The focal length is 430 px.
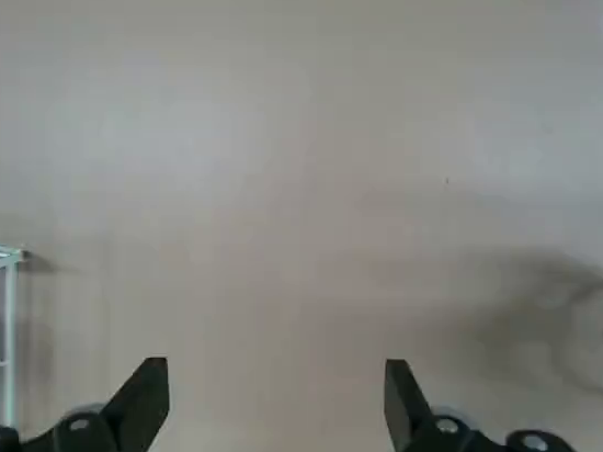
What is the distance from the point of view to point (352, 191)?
55.7 cm

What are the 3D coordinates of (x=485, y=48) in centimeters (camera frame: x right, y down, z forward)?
(22.8, -22.0, 52.8)

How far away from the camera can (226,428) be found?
605 millimetres

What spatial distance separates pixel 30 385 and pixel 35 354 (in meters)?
0.049

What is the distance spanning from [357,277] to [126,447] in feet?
1.563

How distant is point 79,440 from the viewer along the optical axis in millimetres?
93

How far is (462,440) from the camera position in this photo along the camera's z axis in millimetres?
93

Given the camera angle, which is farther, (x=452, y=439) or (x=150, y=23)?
(x=150, y=23)

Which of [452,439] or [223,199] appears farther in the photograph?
[223,199]

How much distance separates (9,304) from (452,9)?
70.8 centimetres

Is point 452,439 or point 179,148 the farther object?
point 179,148

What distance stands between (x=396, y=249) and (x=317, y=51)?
274 millimetres

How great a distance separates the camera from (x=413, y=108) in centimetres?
54.1

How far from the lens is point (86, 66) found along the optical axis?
552mm

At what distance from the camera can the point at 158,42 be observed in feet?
1.786

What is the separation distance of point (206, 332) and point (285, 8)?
1.440ft

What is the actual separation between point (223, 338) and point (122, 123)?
0.319 meters

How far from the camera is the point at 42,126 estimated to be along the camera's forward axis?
564 mm

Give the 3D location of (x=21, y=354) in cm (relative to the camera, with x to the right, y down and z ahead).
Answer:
(-40.3, 18.6, 60.4)

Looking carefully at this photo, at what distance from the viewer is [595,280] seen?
557mm

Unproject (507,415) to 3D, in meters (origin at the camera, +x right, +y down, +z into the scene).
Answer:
(0.287, 0.264, 0.585)
